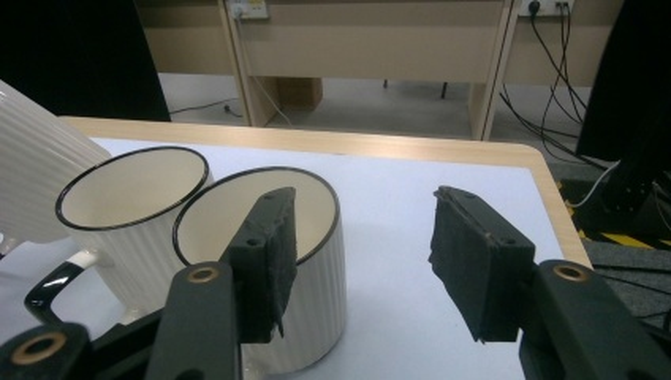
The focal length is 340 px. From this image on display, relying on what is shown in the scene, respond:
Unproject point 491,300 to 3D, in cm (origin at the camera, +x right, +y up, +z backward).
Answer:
(3.4, -2.3, -7.4)

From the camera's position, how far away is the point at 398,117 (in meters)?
2.01

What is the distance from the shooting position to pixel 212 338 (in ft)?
0.17

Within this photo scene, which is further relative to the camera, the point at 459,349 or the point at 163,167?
the point at 163,167

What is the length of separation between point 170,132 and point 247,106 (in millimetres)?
1379

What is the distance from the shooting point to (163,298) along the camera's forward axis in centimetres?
21.3

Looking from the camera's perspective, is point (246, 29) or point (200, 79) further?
point (200, 79)

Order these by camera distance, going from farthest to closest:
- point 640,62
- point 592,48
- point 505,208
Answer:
1. point 592,48
2. point 640,62
3. point 505,208

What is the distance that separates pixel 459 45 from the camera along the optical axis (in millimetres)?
1422

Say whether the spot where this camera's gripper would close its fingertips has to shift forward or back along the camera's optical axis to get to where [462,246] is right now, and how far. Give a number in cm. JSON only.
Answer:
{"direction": "back", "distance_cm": 2.9}

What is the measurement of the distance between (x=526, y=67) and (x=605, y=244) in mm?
747

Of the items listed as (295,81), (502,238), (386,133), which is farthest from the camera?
(295,81)

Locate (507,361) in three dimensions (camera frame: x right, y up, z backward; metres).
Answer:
(0.104, -0.103, -0.206)

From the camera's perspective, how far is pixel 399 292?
9.84 inches

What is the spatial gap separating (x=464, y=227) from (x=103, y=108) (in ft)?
5.74

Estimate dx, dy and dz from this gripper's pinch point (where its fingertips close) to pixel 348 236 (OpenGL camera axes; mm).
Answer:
(3, -31, -186)

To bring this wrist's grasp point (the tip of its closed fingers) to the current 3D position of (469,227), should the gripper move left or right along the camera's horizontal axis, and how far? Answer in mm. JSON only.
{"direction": "right", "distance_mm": 22}

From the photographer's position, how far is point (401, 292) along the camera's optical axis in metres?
0.25

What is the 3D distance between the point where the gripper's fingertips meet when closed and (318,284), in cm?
7.0

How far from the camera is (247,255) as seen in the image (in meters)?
0.07

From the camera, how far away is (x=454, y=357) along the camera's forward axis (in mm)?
210

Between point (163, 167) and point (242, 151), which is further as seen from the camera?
point (242, 151)

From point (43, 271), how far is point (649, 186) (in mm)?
1570

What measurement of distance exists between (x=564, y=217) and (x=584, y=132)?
45.76 inches

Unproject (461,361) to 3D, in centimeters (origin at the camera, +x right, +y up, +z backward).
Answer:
(7.7, -10.3, -20.7)

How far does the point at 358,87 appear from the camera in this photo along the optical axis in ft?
7.99
